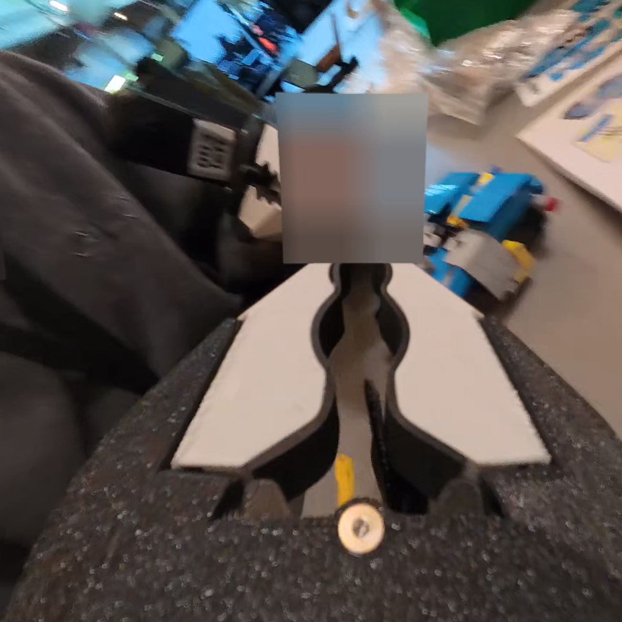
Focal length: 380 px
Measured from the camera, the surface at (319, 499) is 0.255 meters away.
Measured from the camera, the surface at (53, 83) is 0.355 meters away.
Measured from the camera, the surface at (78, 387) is 0.298 meters away.
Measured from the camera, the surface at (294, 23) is 2.726 meters away.
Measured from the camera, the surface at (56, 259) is 0.296 meters away.
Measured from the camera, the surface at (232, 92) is 2.988 meters away.
